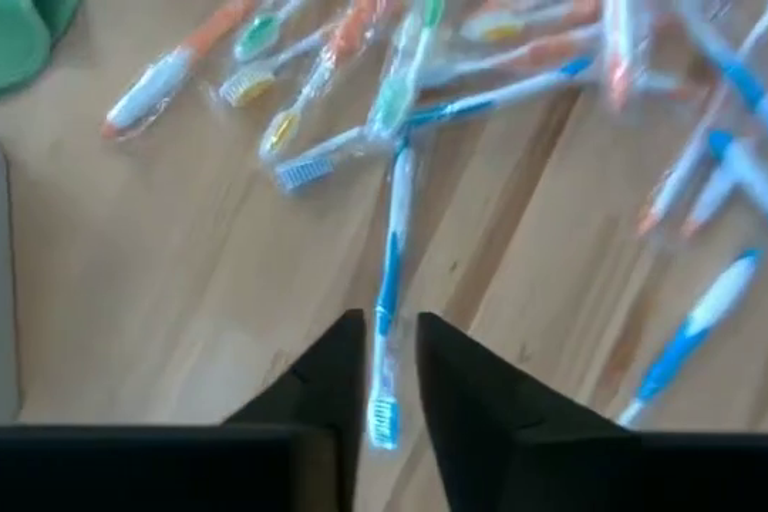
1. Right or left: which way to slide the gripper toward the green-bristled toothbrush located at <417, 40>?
Going by the photo, right.
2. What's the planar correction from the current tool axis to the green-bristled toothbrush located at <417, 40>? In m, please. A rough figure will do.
To center the green-bristled toothbrush located at <417, 40> on the tool axis, the gripper moves 0.03 metres to the right and 0.08 metres up.
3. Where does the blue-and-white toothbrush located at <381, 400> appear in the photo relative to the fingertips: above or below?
In the photo, the blue-and-white toothbrush located at <381, 400> is below the fingertips.
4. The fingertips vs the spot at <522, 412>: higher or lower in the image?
The fingertips are higher in the image.
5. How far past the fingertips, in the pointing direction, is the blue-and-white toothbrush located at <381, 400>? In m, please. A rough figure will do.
The blue-and-white toothbrush located at <381, 400>: 0.13 metres.
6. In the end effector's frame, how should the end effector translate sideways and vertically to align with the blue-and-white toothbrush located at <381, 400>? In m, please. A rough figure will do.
It's 0.01 metres to the right and 0.11 metres down.
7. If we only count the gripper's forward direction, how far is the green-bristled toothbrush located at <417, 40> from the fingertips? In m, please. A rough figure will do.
About 0.17 metres, forward only.
